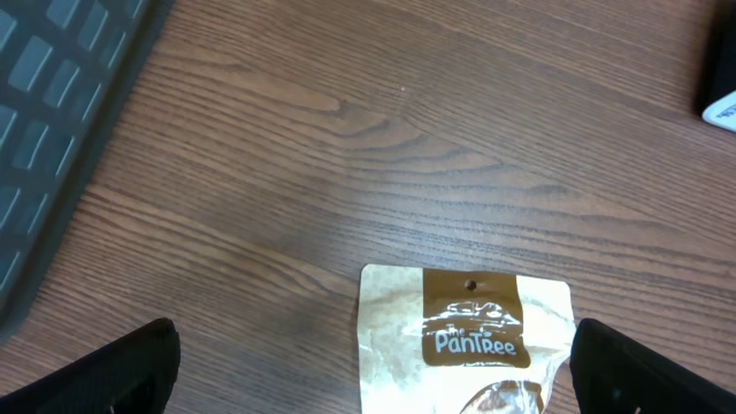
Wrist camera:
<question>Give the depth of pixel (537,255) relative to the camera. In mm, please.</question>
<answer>279</answer>
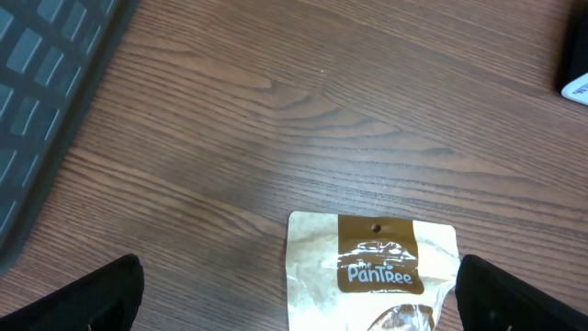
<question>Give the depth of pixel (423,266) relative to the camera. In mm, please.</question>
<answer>252</answer>
